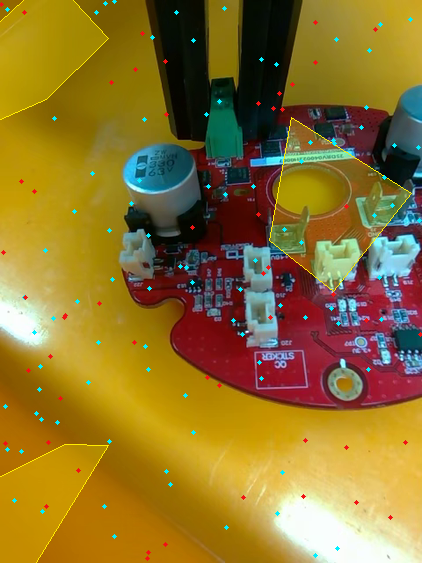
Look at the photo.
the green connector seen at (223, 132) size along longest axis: 2.4 centimeters
